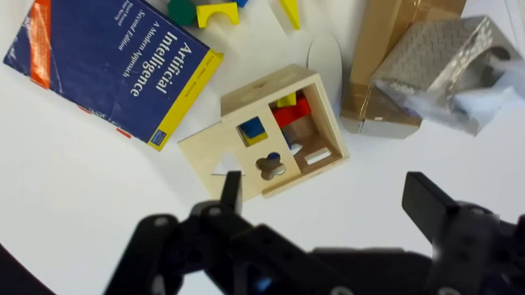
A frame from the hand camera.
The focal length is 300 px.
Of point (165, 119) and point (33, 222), point (165, 119) is higher.
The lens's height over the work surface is 21 inches.
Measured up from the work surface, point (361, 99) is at 2 inches.
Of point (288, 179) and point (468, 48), point (288, 179) is lower.
